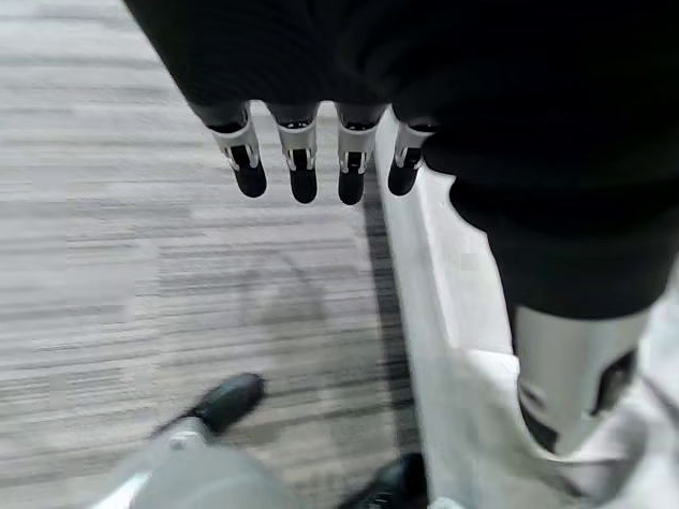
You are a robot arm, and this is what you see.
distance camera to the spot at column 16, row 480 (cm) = 49.7
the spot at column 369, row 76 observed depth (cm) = 6.4
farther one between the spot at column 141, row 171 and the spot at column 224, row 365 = spot at column 141, row 171
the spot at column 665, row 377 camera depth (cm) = 23.8
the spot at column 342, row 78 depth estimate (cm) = 7.6
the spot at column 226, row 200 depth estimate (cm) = 68.3
